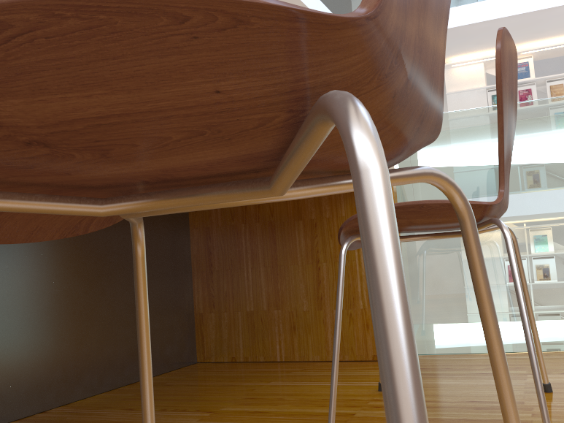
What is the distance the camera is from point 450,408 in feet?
4.29

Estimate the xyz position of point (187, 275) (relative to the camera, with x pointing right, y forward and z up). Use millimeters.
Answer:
(-327, 2219, -221)

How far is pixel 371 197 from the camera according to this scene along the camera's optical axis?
0.67 ft

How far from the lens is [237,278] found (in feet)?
7.17

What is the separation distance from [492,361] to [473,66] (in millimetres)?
8070

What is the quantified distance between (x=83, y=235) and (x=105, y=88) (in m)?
1.56

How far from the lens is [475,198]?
2.05 metres

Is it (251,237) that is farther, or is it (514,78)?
(251,237)

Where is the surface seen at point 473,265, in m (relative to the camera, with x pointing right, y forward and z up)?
(0.14, 0.49, -0.04)

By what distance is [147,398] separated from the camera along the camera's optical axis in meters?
0.60

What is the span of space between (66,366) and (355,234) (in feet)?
2.80

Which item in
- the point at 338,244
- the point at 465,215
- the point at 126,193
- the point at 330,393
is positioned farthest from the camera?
the point at 338,244

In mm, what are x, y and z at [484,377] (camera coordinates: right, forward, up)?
(503, 1619, -411)

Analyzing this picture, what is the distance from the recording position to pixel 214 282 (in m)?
2.22

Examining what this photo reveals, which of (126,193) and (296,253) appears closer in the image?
(126,193)

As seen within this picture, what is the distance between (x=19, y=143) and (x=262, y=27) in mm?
138

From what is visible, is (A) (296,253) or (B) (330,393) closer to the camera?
(B) (330,393)

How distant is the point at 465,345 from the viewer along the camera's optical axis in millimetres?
2030

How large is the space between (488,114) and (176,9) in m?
1.98

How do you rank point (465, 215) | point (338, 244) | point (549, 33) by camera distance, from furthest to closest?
point (549, 33) > point (338, 244) > point (465, 215)

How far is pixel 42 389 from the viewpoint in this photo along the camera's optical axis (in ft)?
5.02

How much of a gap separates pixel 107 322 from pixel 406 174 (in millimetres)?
1493

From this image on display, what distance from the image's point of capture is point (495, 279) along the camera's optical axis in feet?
6.62
